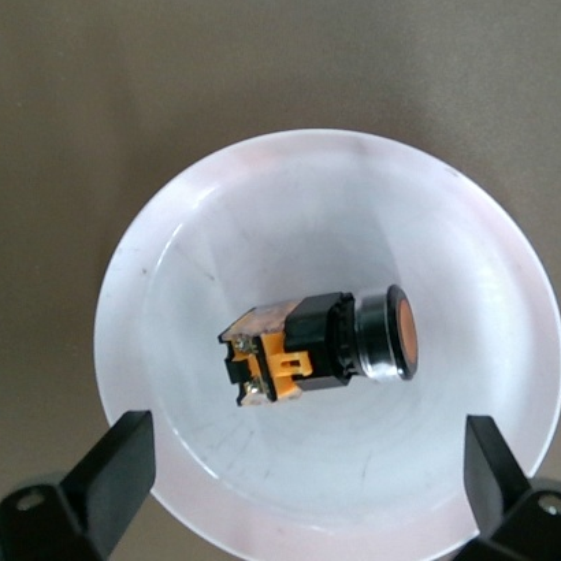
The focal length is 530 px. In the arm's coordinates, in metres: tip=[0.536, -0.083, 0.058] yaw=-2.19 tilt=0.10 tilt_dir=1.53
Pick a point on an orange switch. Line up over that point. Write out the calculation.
Orange switch: pixel (319, 345)
Spot straight below the gripper: (324, 390)
Gap right in the picture ~ -0.001 m
Gap up in the picture ~ 0.018 m
Picture right, in the arm's axes = (cos(yaw), sin(yaw)) = (cos(-2.19), sin(-2.19)) = (-0.580, -0.814)
Picture up, in the arm's axes = (-sin(yaw), cos(yaw)) = (0.814, -0.580)
Move = gap right * picture right + gap up * picture up = -0.001 * (-0.580, -0.814) + 0.018 * (0.814, -0.580) = (0.015, -0.010) m
Target = tip + move = (0.536, -0.083) + (0.015, -0.010) = (0.551, -0.093) m
Length of the move = sqrt(0.015**2 + (-0.010)**2) = 0.018 m
Lined up to begin with (within 0.02 m)? 0.018 < 0.02, so yes
